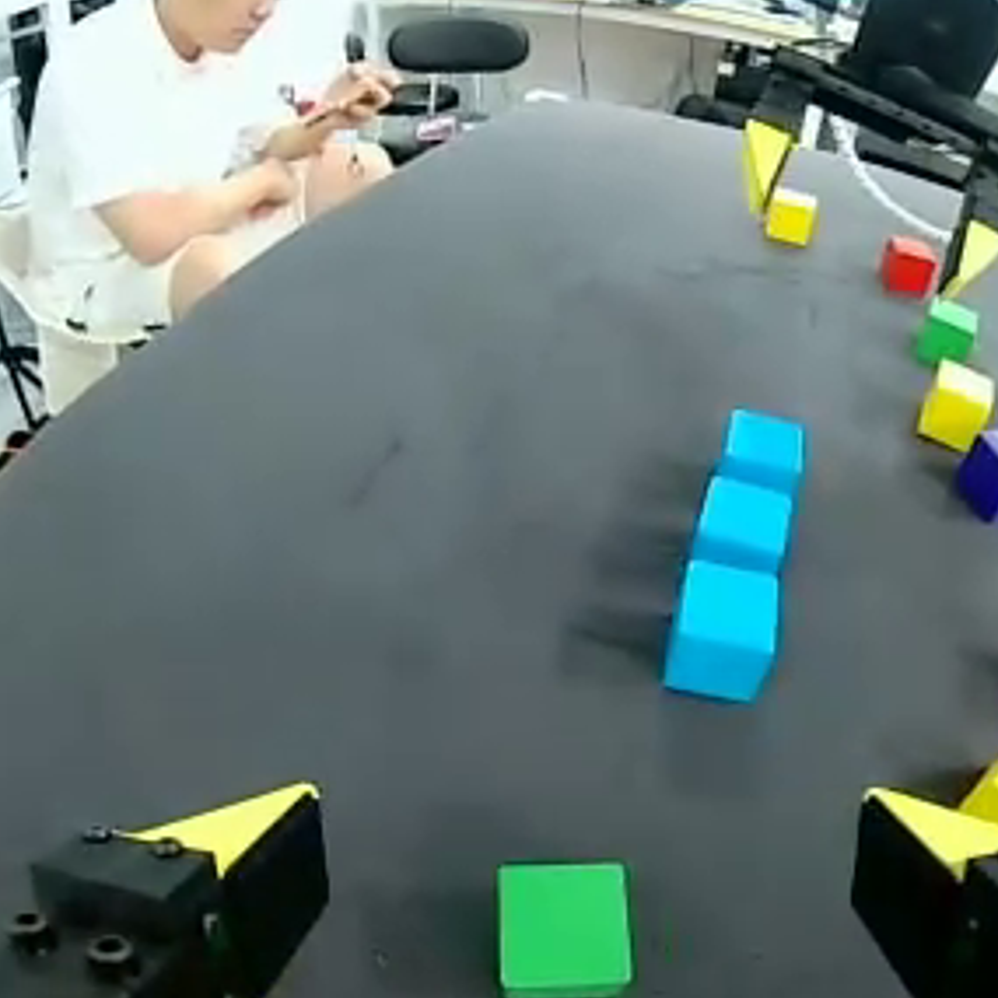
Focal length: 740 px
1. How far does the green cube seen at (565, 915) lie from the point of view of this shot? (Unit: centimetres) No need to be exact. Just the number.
16
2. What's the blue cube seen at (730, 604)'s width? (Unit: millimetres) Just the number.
31
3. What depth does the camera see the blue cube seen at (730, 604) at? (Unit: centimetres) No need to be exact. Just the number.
23
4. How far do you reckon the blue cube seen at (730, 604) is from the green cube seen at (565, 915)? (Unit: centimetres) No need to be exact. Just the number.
11
